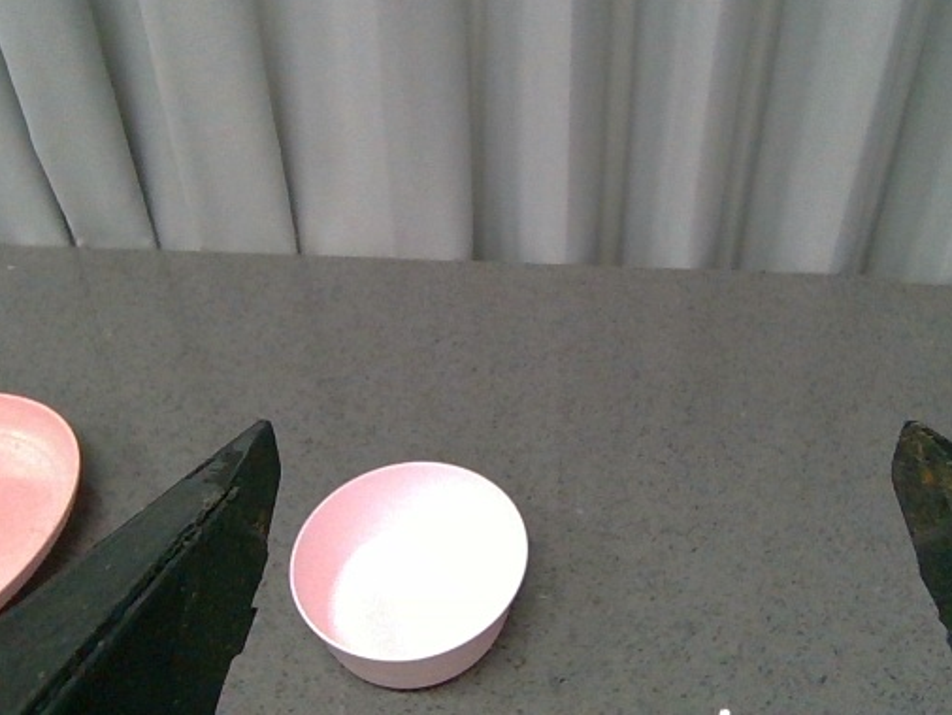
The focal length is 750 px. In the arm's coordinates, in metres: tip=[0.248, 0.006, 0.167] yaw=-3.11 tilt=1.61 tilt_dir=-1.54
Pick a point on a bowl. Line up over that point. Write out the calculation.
Bowl: at (410, 568)
Where the gripper would land: below the picture
Error right in the picture ≈ -0.073 m
Error up in the picture ≈ 0.223 m
Picture right, in the arm's axes = (cos(yaw), sin(yaw)) = (cos(-3.11), sin(-3.11)) = (-1.000, -0.032)
Picture up, in the arm's axes = (-sin(yaw), cos(yaw)) = (0.032, -1.000)
Move = error right * picture right + error up * picture up = -0.073 * (-1.000, -0.032) + 0.223 * (0.032, -1.000) = (0.080, -0.221) m
Target = tip + move = (0.248, 0.006) + (0.080, -0.221) = (0.328, -0.215) m
Distance to move = sqrt(0.080^2 + (-0.221)^2) = 0.235 m
Already lined up (within 0.02 m)? 0.235 >= 0.02, so no
